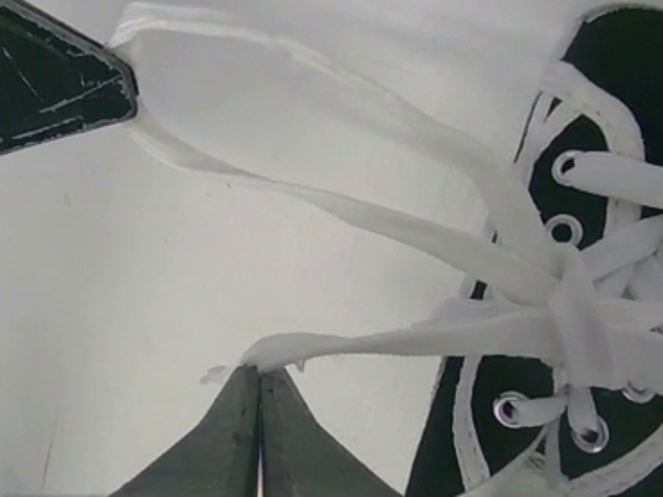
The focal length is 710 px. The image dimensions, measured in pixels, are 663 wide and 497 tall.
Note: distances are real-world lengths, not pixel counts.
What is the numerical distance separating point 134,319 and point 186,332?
4.0 cm

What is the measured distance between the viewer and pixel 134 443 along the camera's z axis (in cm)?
34.7

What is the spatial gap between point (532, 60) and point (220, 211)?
0.144 m

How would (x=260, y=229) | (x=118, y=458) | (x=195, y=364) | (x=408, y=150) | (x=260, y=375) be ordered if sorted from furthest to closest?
(x=118, y=458) > (x=195, y=364) > (x=260, y=229) > (x=408, y=150) > (x=260, y=375)

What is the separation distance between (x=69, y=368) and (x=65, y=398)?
0.019 metres

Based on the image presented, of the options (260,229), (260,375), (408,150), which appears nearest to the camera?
(260,375)

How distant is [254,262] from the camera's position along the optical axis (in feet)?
0.967

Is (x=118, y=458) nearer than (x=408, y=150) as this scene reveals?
No

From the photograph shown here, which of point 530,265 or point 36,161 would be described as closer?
point 530,265

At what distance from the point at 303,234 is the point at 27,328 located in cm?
22.6

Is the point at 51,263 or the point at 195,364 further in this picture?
the point at 51,263

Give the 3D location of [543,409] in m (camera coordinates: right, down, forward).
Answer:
(0.044, 0.034, 0.149)

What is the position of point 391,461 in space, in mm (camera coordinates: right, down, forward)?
(22, 77, 253)

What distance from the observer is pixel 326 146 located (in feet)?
0.892

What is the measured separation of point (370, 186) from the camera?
0.259 m

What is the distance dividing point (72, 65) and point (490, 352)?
0.111m

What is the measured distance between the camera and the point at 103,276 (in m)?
0.363

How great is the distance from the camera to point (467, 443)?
0.158 meters

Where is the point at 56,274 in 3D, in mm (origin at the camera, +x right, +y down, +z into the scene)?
(-158, 15, 391)

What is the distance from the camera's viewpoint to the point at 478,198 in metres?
0.234

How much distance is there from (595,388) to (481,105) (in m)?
0.113

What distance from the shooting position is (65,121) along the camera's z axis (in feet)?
0.514

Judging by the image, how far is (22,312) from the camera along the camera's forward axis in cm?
41.7
